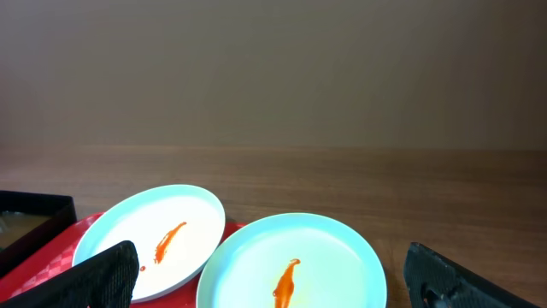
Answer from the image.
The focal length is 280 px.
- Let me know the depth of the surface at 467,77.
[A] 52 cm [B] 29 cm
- A
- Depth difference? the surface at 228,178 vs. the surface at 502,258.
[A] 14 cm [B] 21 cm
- B
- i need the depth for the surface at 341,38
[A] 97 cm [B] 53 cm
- B
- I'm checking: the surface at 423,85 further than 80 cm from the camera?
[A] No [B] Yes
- A
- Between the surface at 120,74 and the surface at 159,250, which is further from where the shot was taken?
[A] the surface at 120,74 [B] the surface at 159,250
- A
